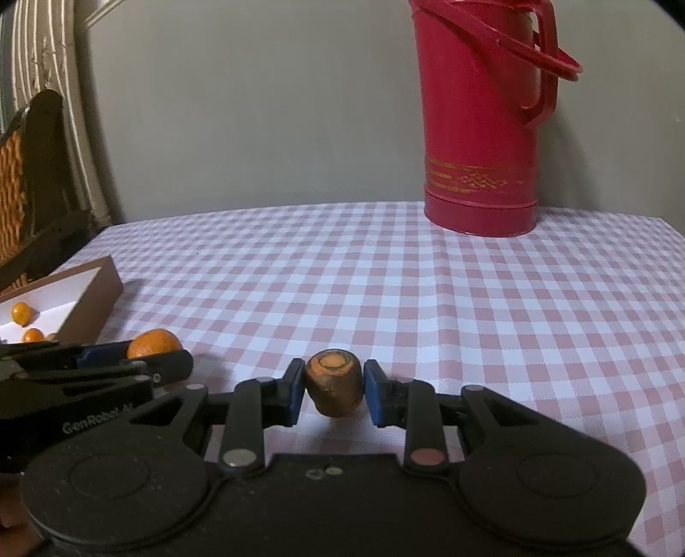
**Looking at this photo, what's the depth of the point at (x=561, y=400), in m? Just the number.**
0.144

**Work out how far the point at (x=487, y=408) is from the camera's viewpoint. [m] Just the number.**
0.075

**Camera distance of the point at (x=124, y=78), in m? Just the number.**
0.447

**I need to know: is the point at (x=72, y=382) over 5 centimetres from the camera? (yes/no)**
yes

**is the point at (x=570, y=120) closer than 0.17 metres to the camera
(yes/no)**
no

